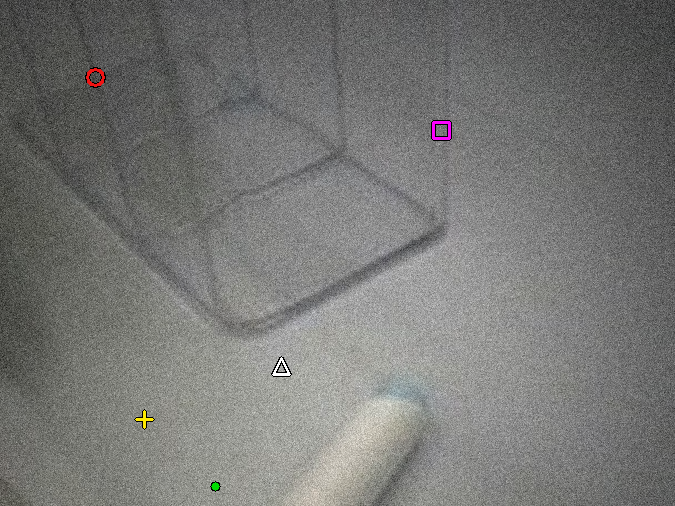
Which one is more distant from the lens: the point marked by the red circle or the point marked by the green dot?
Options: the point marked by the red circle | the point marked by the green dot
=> the point marked by the red circle
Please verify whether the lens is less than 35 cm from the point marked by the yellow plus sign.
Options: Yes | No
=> Yes
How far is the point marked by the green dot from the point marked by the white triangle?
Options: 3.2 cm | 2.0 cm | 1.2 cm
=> 3.2 cm
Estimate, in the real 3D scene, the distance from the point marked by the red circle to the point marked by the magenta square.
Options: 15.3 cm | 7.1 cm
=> 7.1 cm
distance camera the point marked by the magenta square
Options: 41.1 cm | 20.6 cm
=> 20.6 cm
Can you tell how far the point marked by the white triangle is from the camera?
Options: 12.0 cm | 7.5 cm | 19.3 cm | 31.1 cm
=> 19.3 cm
